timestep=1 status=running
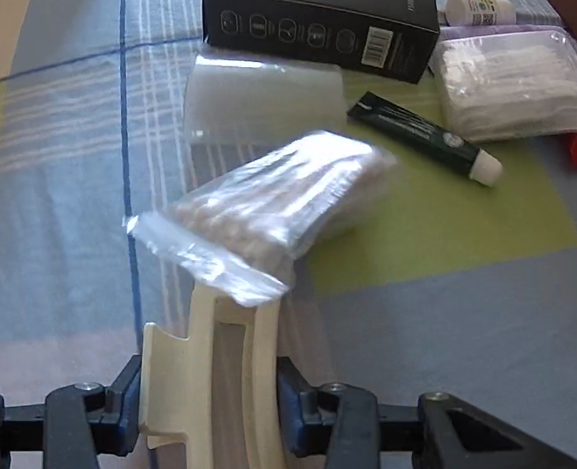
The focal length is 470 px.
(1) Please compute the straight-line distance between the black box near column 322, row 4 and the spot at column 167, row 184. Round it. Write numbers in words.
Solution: twelve centimetres
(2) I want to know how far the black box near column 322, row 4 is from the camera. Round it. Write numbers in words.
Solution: twenty-two centimetres
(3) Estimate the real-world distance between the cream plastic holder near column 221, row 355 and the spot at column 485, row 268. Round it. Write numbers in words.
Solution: thirteen centimetres
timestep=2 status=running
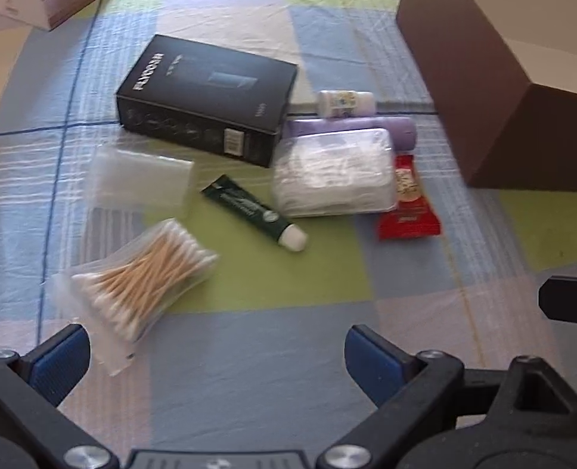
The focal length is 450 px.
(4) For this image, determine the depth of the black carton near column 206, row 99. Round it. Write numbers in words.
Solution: thirty-one centimetres
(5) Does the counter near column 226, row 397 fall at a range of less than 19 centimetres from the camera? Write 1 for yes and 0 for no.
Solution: 0
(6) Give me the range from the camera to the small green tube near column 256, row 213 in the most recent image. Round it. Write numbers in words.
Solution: thirty centimetres
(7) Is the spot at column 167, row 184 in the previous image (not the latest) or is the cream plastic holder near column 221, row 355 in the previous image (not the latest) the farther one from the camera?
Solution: the spot at column 167, row 184 in the previous image (not the latest)
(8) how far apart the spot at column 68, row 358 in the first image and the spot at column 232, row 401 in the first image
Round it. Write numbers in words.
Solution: eight centimetres
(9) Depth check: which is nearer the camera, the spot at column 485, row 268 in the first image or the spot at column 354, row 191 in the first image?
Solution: the spot at column 354, row 191 in the first image
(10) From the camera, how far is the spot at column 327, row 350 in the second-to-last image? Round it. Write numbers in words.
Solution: eighteen centimetres
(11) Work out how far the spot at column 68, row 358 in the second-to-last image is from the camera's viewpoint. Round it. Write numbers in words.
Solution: seventeen centimetres
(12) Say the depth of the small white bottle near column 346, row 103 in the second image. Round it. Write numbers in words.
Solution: thirty-six centimetres
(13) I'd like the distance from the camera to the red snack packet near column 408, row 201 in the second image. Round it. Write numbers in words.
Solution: thirty-one centimetres
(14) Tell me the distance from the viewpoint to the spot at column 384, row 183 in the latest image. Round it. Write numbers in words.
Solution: twenty-eight centimetres
